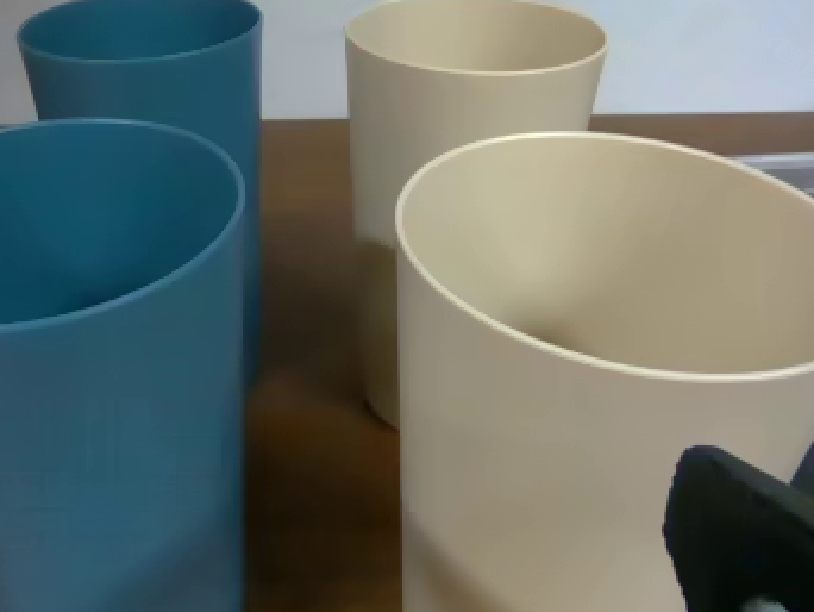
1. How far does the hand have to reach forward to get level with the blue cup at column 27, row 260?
4.4 inches
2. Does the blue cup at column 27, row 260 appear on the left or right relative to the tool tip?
left
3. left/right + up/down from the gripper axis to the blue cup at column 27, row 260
left: 2.9 inches and down: 1.2 inches
